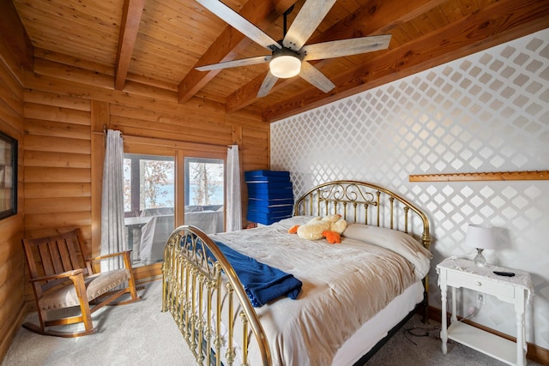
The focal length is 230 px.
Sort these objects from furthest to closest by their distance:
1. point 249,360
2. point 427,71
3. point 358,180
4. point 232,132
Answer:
point 232,132, point 358,180, point 427,71, point 249,360

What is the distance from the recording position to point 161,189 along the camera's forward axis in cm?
347

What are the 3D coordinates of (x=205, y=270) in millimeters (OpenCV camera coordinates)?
(-492, 624, 1633)

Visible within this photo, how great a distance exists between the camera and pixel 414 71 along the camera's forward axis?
255 centimetres

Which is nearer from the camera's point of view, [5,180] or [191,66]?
[5,180]

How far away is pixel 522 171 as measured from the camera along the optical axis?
1933mm

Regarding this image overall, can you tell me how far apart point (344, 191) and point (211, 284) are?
7.89 ft

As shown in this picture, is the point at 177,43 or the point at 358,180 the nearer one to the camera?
the point at 177,43

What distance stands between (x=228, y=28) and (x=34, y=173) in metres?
2.68

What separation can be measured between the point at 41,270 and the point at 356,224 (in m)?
3.70

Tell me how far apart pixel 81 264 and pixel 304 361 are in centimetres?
305

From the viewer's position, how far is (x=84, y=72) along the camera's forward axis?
284cm

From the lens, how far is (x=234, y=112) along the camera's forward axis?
4.11 m

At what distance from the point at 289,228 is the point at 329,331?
1964 mm

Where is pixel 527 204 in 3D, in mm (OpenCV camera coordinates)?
(2132, 180, 1927)

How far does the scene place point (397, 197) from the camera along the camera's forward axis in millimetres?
2684

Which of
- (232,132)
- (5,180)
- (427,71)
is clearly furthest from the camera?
(232,132)

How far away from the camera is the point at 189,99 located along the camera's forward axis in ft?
11.6

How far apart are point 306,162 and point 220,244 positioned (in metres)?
2.14

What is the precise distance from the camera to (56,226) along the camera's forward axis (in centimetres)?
269

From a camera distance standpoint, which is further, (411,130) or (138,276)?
(138,276)

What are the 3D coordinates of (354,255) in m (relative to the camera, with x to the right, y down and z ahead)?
(0.72, 0.65, 2.04)

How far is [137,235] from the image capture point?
329 centimetres
